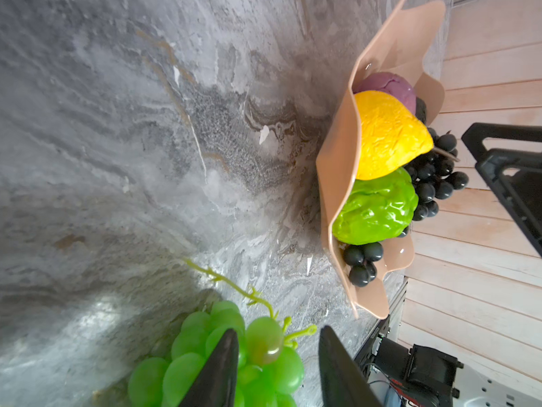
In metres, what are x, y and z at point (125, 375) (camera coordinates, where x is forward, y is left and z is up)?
(0.113, 0.072, -0.080)

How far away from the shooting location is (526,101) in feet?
1.718

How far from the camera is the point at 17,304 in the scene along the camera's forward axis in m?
0.082

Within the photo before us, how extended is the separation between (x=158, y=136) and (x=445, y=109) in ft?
2.544

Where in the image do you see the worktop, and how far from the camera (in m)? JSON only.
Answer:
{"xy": [100, 141], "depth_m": 0.093}

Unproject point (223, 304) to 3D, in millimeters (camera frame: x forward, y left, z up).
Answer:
(143, 30, -59)

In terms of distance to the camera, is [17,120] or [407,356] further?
[407,356]

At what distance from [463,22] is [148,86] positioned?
82.4 centimetres

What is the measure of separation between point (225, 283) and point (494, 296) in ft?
2.557

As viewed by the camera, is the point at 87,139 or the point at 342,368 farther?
the point at 87,139

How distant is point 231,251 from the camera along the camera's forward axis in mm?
151

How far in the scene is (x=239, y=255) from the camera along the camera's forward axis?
156mm

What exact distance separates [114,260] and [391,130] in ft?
0.498

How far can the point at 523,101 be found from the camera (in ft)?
1.728

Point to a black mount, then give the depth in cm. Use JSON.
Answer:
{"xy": [378, 335], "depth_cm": 48.2}

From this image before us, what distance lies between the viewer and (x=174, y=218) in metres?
0.119

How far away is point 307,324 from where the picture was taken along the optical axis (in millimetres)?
247

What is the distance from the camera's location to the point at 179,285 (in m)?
0.127

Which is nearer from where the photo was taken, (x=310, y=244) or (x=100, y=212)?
(x=100, y=212)
